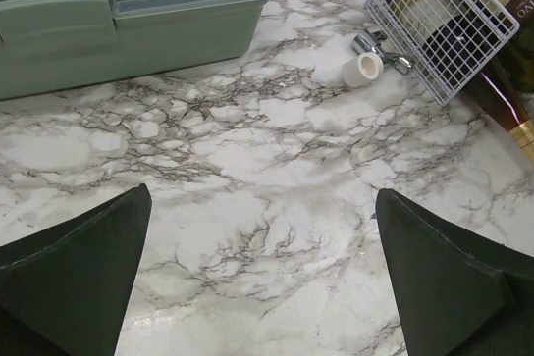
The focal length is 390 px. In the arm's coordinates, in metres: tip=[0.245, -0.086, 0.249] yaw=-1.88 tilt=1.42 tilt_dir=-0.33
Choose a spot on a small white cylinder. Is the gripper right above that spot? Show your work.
Small white cylinder: pixel (365, 68)
Going straight down, the gripper lands at: (225, 303)
Gap right in the image ≈ 0.150 m
Gap up in the image ≈ 0.274 m
Image right, in the arm's axes = (cos(yaw), sin(yaw)) = (cos(-1.88), sin(-1.88)) = (-0.304, -0.953)
Image up, in the arm's axes = (-sin(yaw), cos(yaw)) = (0.953, -0.304)
Move = gap right * image right + gap up * image up = 0.150 * (-0.304, -0.953) + 0.274 * (0.953, -0.304) = (0.216, -0.226) m
Goal = tip + move = (0.245, -0.086) + (0.216, -0.226) = (0.461, -0.312) m
Length of the move = sqrt(0.216^2 + (-0.226)^2) = 0.313 m
Lined up (within 0.02 m)? 0.313 >= 0.02, so no
